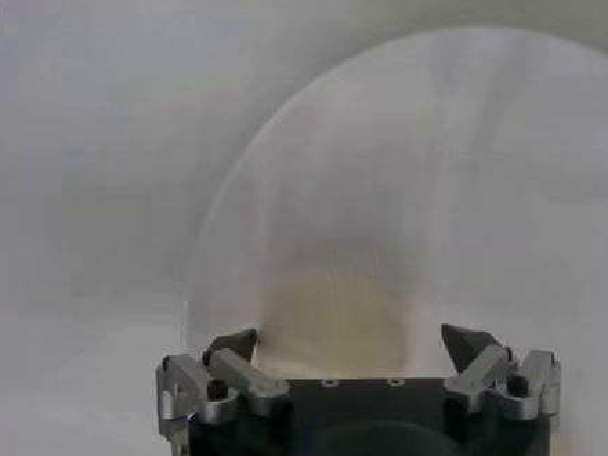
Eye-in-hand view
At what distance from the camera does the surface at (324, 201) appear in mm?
About 237 mm.

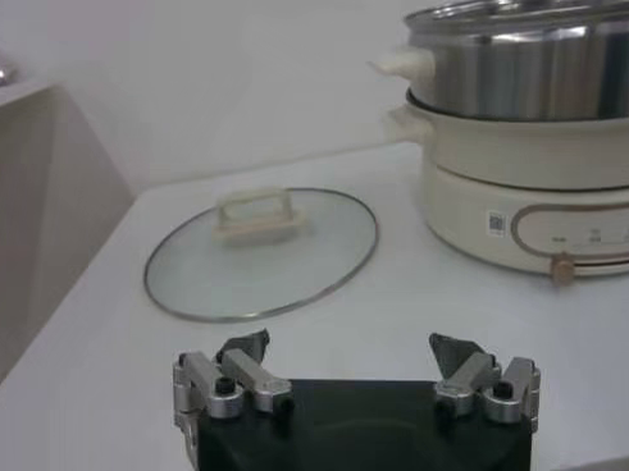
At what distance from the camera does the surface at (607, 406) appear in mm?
About 261 mm.

